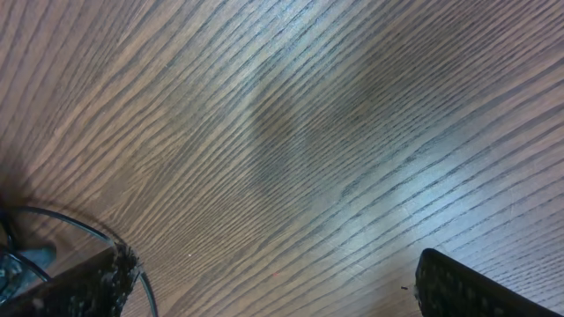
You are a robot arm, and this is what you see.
farther from camera: point (172, 217) or point (241, 89)? Point (172, 217).
farther from camera: point (120, 115) or point (302, 61)? Point (120, 115).
farther from camera: point (125, 267) or point (491, 215)? Point (491, 215).
From this vantage point, how far off is point (254, 99)? (Unit: inches) About 7.1in.
